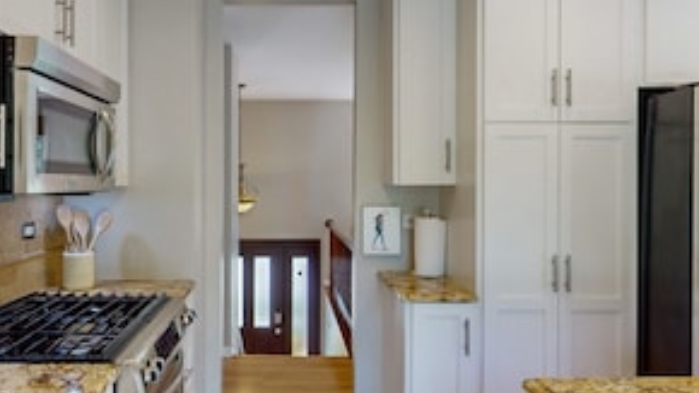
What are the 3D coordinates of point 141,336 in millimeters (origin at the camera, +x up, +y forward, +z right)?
(-419, 1720, -637)

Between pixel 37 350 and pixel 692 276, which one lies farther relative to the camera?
pixel 692 276

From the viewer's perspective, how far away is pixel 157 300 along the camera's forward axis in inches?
86.0

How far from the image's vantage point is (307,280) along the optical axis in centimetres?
843

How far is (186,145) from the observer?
278 centimetres

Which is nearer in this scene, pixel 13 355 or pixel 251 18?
pixel 13 355

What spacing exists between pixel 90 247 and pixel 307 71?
3.82 meters

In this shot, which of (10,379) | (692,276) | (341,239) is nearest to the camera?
(10,379)

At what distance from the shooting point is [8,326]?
1.72 meters

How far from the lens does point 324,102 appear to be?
830 cm

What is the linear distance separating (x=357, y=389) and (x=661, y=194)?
1785mm

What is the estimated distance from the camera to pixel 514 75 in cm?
269

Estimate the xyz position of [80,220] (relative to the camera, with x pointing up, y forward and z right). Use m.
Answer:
(-0.10, 2.46, -1.19)

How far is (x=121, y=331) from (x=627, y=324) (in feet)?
7.00

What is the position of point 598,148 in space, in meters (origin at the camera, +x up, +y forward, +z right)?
(0.21, 2.72, 1.06)

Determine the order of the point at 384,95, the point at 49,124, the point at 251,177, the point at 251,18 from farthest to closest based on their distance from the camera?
1. the point at 251,177
2. the point at 251,18
3. the point at 384,95
4. the point at 49,124

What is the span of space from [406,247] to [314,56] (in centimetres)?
255

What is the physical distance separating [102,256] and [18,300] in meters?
0.66

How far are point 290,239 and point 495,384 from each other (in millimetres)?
5854

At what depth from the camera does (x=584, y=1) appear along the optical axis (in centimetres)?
270

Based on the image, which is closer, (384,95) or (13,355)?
(13,355)

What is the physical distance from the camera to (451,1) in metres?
2.95

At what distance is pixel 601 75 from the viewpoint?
107 inches
